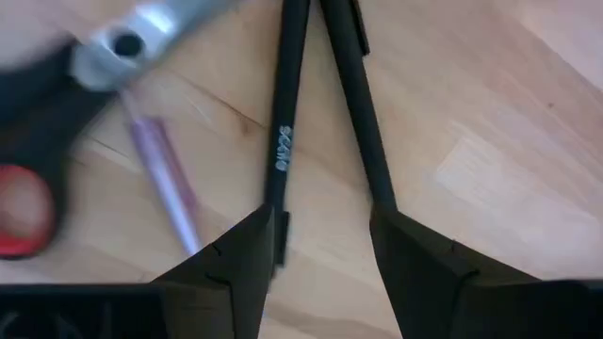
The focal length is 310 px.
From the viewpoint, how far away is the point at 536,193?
0.148 m

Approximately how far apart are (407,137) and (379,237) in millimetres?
56

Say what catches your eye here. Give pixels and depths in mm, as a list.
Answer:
- thin pink pen [164,184]: 133 mm

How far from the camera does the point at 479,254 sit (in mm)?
70

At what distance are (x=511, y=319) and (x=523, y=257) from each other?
0.144m

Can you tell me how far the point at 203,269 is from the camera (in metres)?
0.061

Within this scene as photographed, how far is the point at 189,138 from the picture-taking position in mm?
128

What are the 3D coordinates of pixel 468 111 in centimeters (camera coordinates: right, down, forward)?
(7.4, -2.5, 13.2)

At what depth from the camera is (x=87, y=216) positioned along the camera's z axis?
0.136 metres

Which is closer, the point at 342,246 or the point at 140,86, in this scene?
the point at 140,86

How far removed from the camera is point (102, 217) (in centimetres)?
13.7

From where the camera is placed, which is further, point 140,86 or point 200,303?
point 140,86

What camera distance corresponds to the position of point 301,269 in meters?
0.154

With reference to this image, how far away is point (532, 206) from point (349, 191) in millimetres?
94

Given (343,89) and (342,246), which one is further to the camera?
(342,246)

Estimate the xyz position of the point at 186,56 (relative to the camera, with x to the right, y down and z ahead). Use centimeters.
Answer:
(-4.4, -4.4, 11.7)

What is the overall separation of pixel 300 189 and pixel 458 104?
78mm

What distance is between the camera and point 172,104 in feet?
0.404
